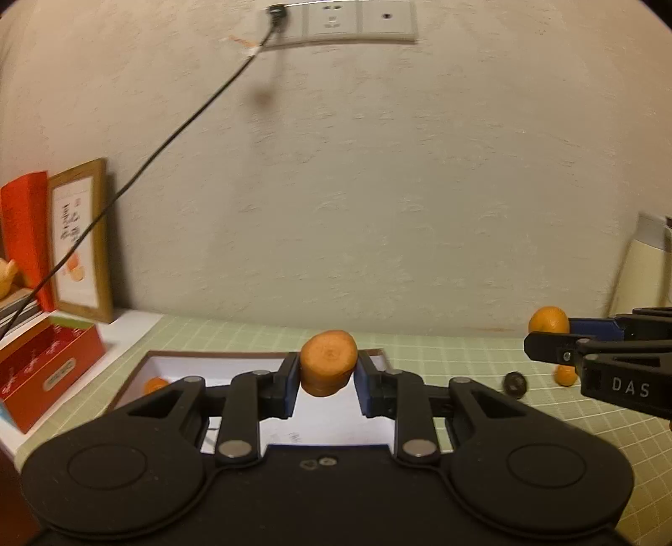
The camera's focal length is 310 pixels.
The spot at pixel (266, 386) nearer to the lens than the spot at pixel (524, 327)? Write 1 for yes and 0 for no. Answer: 1
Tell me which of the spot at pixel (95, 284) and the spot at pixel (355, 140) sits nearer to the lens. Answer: spot at pixel (355, 140)
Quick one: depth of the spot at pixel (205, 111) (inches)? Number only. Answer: 18.3
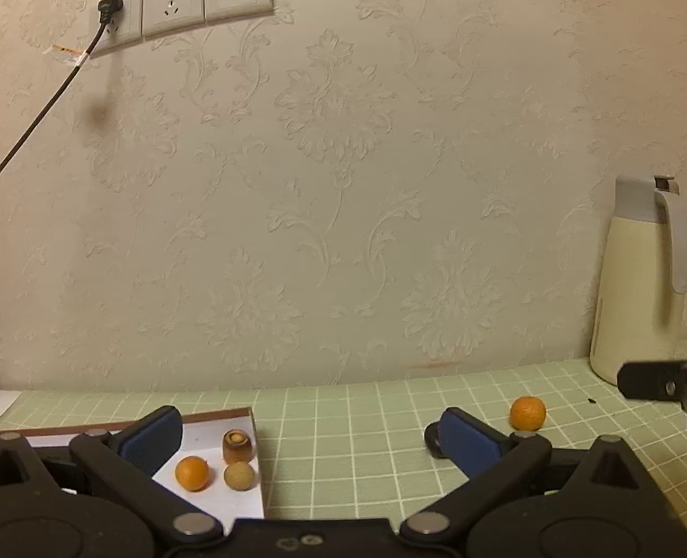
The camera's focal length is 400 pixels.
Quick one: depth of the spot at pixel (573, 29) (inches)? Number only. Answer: 17.0
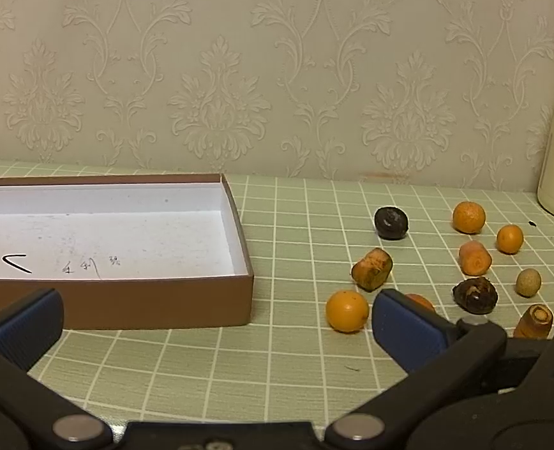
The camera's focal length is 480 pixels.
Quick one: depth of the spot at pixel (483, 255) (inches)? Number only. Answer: 17.7
